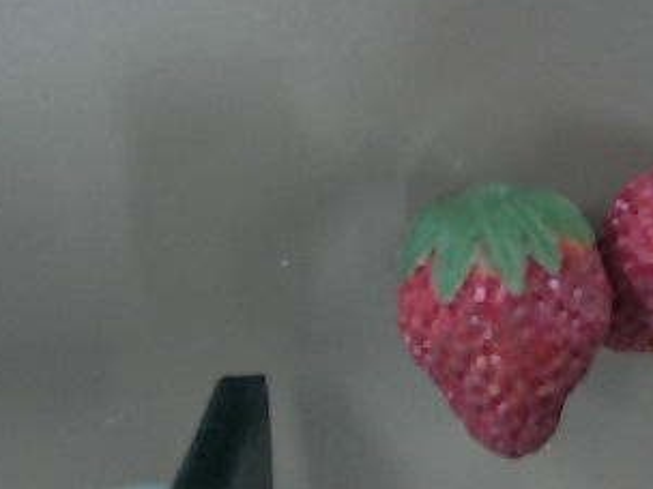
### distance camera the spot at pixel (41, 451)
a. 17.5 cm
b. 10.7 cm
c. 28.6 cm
a. 17.5 cm

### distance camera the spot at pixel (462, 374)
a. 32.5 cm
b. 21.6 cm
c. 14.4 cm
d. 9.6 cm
c. 14.4 cm

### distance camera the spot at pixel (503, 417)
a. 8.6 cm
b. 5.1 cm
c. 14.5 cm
c. 14.5 cm

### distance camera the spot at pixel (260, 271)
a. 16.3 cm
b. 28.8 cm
a. 16.3 cm

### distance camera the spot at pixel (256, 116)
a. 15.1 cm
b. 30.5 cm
a. 15.1 cm

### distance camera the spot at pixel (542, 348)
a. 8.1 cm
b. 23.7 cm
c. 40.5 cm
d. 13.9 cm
d. 13.9 cm

